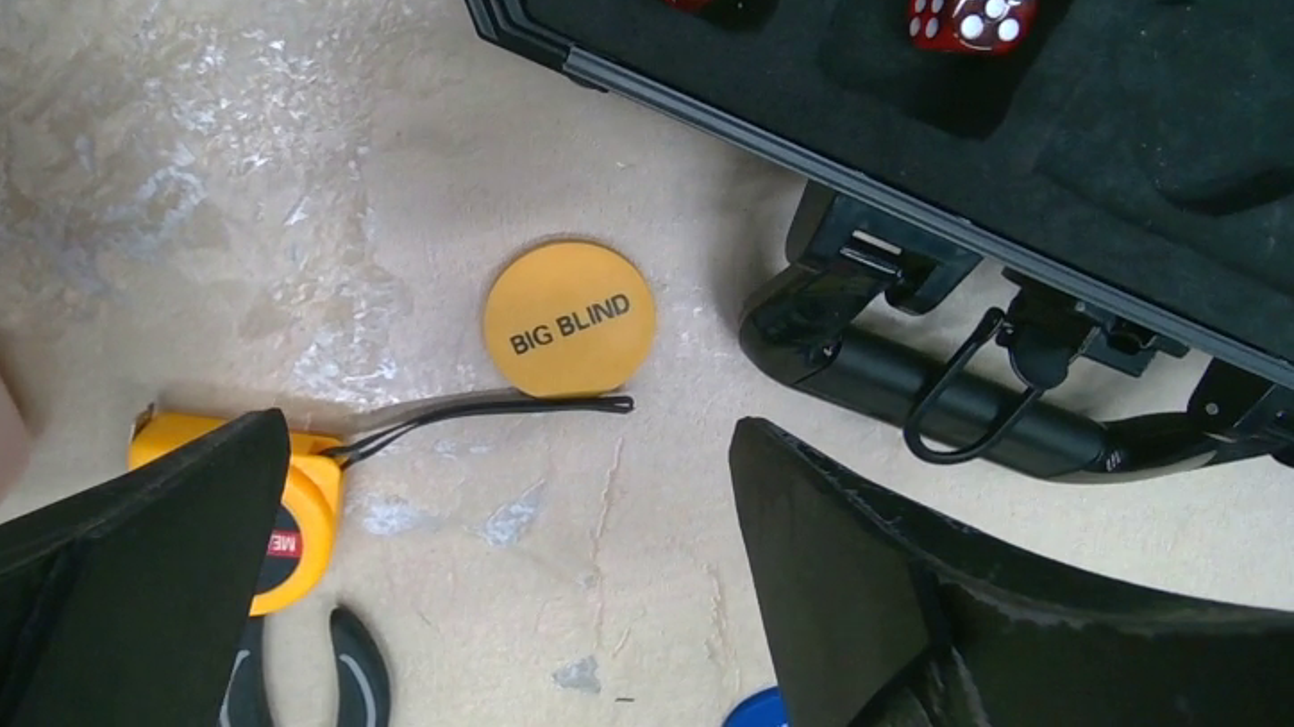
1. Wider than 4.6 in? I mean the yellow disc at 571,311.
no
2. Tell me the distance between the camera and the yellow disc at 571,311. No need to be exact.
8 in
